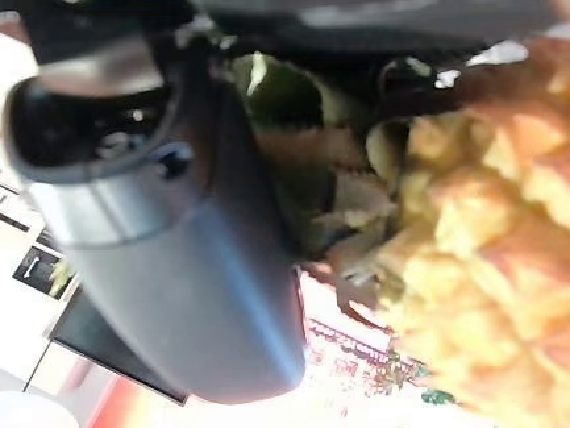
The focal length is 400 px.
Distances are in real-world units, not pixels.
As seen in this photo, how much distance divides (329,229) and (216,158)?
0.04m

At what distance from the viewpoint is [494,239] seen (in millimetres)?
76

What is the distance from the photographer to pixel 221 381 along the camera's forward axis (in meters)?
0.09

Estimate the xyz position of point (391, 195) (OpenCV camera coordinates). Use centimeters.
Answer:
(2.4, -0.4, 8.9)

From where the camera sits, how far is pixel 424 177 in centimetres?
8.4

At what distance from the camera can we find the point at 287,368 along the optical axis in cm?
9.2

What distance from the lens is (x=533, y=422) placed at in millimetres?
78

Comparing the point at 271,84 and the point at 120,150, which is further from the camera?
the point at 271,84

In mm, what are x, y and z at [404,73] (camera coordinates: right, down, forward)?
(25, -30, 81)

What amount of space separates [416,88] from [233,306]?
59 millimetres

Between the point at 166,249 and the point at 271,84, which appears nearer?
the point at 166,249

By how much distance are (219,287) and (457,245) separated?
0.154 ft

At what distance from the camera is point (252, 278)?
2.95 inches

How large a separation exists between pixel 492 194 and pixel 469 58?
0.092 ft

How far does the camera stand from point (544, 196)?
0.07 meters

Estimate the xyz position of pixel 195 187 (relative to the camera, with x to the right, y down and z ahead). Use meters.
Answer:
(-0.014, -0.004, 0.061)

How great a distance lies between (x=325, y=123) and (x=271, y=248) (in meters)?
0.03

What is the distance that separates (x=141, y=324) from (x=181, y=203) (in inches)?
1.10

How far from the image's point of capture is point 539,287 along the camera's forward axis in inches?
2.84

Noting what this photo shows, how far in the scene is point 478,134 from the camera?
0.258 feet

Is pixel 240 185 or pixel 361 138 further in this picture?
pixel 361 138
